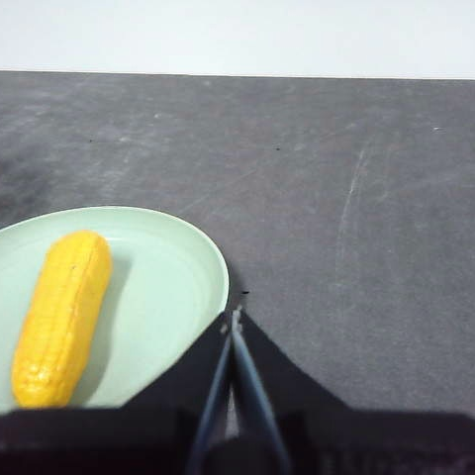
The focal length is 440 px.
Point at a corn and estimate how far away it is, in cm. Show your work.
Location: (58, 329)
Edge pixels: (28, 310), (93, 329)
Span in pixels = √((93 - 28)² + (329 - 310)²) = 68 px
True span ≈ 3.7 cm
Distance from the camera = focal length · true span / span in pixels = 440 · 3.7 / 68 = 23.9 cm
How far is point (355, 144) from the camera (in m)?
0.513
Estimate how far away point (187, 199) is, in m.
0.424
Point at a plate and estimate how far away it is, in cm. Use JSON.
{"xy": [168, 287], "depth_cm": 31.4}
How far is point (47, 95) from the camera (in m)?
0.688
